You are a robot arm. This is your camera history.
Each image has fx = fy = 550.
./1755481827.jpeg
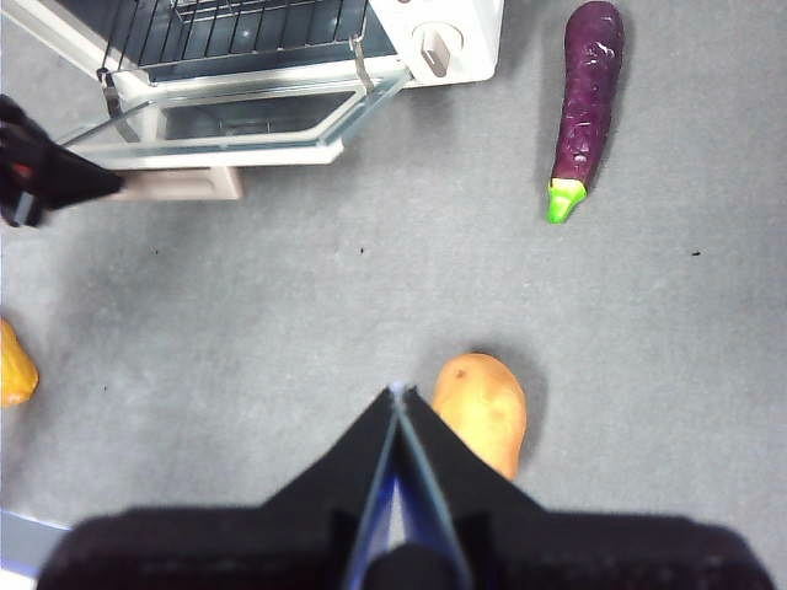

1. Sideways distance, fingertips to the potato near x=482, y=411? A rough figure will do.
right 0.05 metres
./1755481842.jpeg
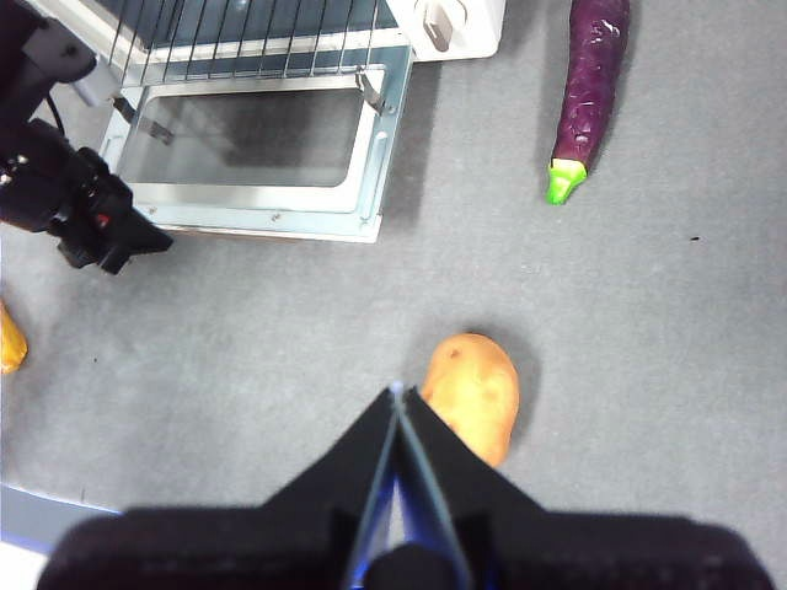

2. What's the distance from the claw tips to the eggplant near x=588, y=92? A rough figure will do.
0.33 metres
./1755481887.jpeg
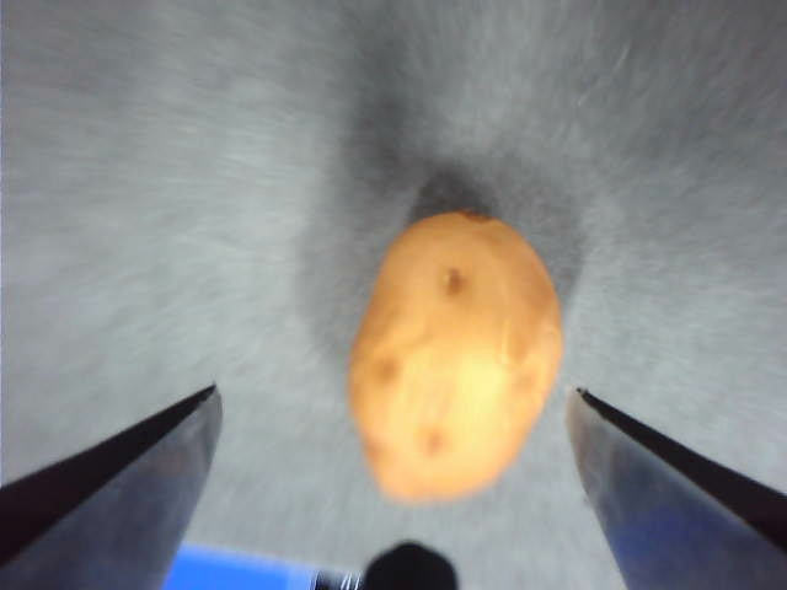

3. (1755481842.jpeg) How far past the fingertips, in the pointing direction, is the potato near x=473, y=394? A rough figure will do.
0.18 metres
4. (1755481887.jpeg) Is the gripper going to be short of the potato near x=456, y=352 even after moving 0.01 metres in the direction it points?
yep
